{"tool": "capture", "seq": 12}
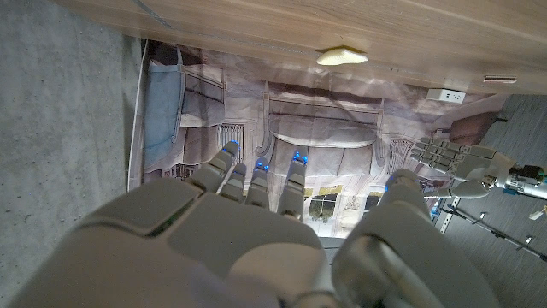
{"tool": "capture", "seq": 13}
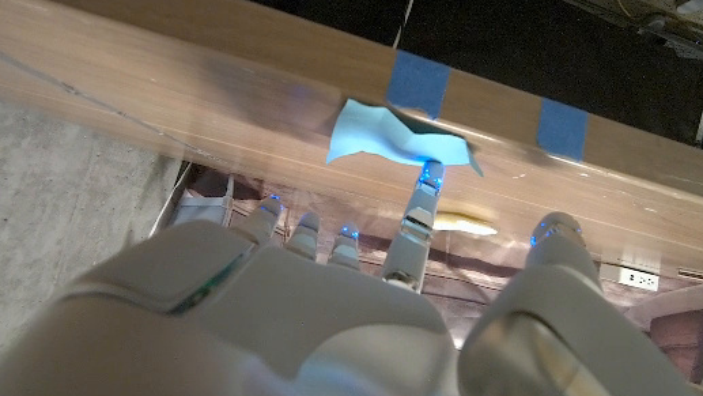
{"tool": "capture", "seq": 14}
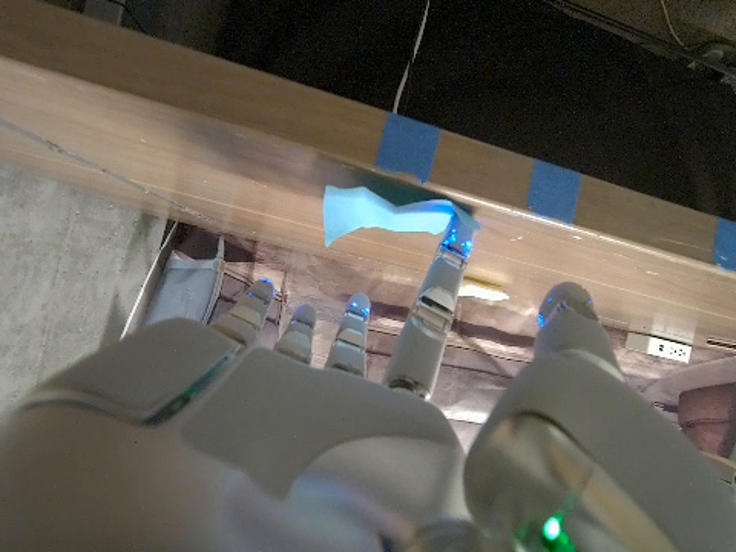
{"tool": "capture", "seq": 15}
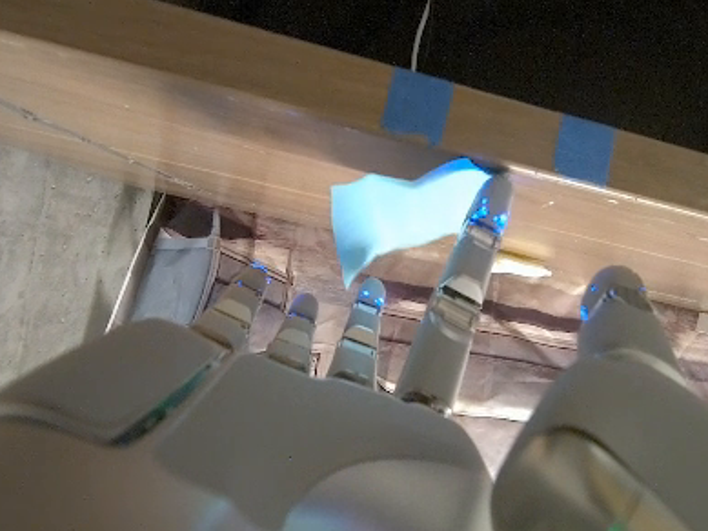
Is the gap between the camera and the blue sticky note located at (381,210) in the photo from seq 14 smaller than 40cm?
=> Yes
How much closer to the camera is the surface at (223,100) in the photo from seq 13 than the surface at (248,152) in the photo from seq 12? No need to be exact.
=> 73cm
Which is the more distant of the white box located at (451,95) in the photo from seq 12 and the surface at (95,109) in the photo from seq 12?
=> The white box located at (451,95) in the photo from seq 12
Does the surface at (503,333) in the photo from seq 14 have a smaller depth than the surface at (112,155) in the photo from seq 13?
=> No
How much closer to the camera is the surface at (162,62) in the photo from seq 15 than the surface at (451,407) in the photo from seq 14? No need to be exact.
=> 69cm
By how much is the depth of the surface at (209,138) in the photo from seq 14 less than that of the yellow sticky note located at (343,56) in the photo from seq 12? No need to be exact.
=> 29cm
